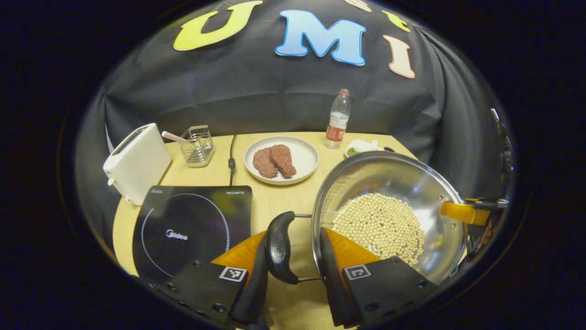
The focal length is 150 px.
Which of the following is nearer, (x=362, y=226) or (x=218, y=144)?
(x=362, y=226)

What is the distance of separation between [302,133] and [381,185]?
0.420 m

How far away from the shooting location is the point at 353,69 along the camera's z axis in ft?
1.363

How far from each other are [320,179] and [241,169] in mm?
229

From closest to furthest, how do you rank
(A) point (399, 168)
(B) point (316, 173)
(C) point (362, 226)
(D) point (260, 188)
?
(C) point (362, 226), (A) point (399, 168), (D) point (260, 188), (B) point (316, 173)

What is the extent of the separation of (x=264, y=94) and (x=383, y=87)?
20.85 inches

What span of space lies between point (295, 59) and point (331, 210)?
0.535 m

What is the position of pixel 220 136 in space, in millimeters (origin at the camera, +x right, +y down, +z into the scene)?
(-301, -145, 550)

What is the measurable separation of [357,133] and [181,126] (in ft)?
2.641

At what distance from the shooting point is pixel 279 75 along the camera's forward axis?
0.423 meters

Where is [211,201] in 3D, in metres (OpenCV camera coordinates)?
(-0.158, 0.076, 0.247)

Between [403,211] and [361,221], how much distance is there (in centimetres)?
10.5

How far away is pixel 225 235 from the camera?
0.198 meters

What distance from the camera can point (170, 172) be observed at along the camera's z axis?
36.8cm

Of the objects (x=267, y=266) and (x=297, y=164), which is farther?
(x=297, y=164)

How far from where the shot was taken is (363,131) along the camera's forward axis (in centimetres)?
63.5

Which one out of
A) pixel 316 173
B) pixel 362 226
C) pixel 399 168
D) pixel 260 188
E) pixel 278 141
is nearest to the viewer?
pixel 362 226

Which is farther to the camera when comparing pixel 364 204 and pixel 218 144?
pixel 218 144

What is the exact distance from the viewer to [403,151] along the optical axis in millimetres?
545

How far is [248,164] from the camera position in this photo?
40.3cm

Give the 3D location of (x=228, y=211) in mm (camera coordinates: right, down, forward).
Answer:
(-116, 92, 236)

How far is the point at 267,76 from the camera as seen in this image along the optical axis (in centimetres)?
41.9

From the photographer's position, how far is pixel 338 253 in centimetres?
9.1
